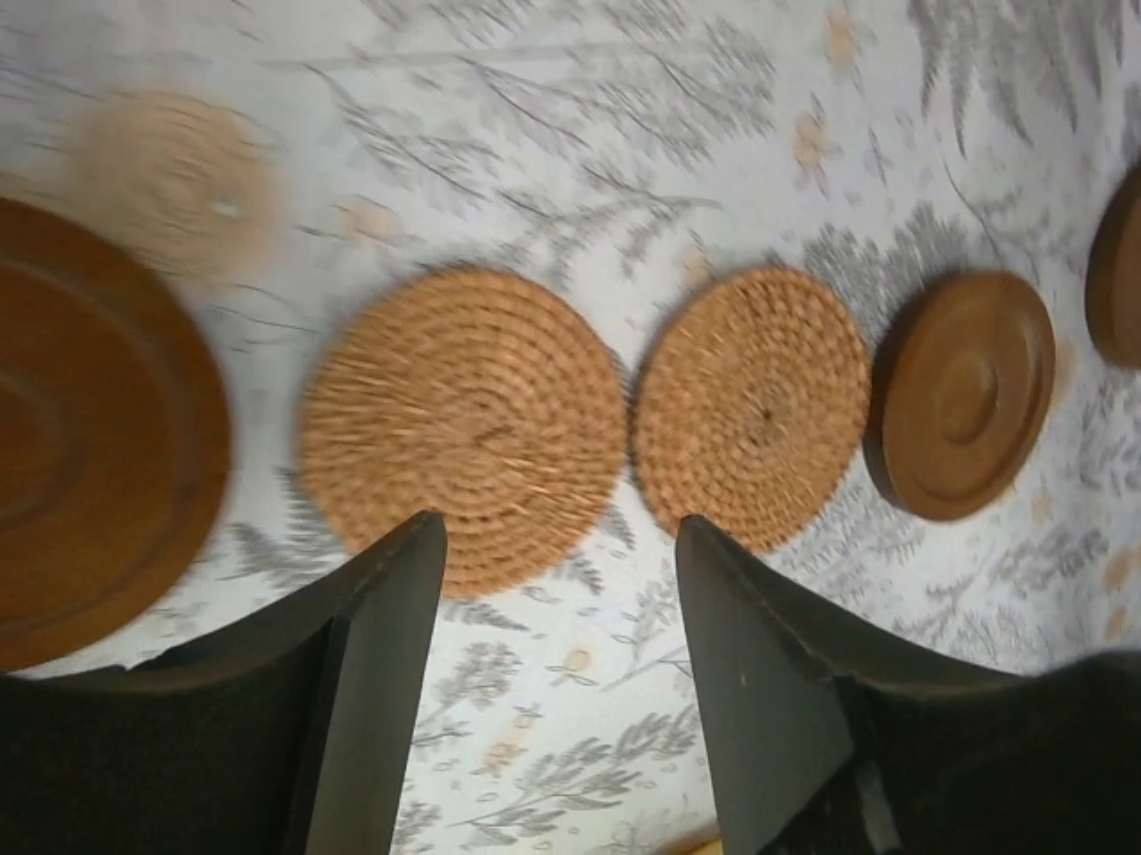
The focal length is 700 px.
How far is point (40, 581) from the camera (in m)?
0.16
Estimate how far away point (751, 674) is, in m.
0.09
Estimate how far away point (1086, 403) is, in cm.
35.1
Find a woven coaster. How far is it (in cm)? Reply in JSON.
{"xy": [466, 399], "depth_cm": 20.0}
